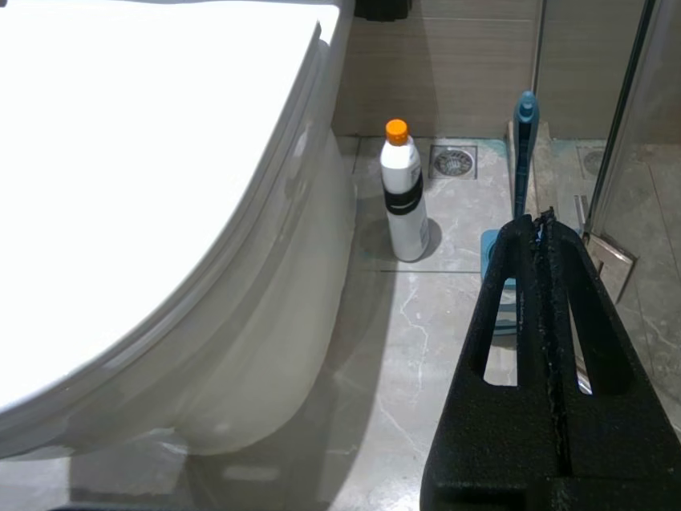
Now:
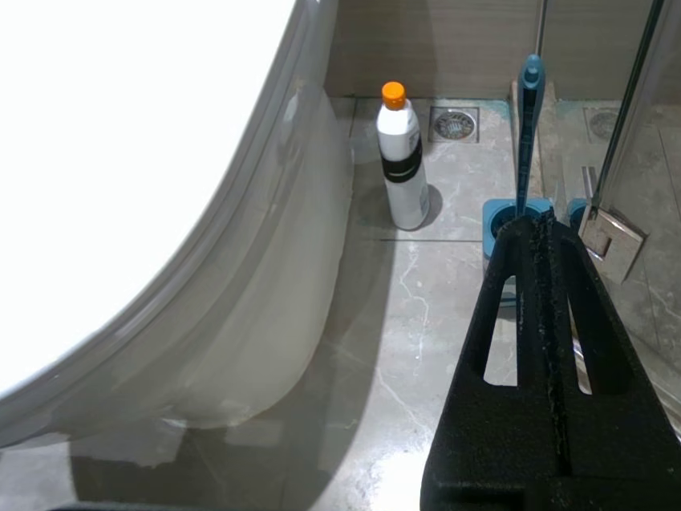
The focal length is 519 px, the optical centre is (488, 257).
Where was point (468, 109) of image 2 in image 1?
[467, 148]
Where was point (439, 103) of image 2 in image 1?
[439, 141]
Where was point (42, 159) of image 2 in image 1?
[66, 189]
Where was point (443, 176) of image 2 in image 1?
[442, 210]
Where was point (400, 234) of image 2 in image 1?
[401, 266]
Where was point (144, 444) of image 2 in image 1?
[143, 473]
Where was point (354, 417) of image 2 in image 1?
[354, 445]
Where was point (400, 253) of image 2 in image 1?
[401, 283]
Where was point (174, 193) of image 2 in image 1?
[192, 222]
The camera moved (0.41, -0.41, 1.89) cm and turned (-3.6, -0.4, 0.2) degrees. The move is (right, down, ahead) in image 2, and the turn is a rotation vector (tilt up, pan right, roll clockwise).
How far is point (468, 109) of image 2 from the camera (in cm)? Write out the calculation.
In image 1: (467, 148)
Lens distortion: small
Without the rotation = (467, 148) rotated by (3.6, 0.4, -0.2) degrees = (470, 114)
Shift in y = 114 - 109 = 5 px, too small to triangulate
Depth ~ 98.6 cm
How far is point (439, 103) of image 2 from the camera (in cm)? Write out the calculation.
In image 1: (439, 141)
Lens distortion: small
Without the rotation = (439, 141) rotated by (3.6, 0.4, -0.2) degrees = (441, 106)
Shift in y = 106 - 103 = 3 px, too small to triangulate
Depth ~ 98.8 cm
